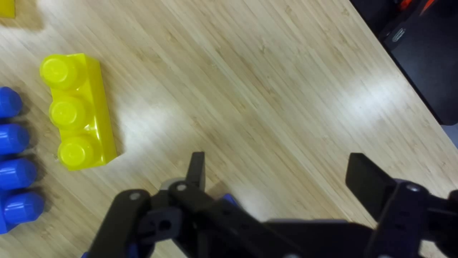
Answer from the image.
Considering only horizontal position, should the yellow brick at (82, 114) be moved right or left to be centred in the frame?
right
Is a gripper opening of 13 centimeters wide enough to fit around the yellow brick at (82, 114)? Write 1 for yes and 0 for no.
1
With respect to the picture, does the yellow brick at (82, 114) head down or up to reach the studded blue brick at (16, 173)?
down
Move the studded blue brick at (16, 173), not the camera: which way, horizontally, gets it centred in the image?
right
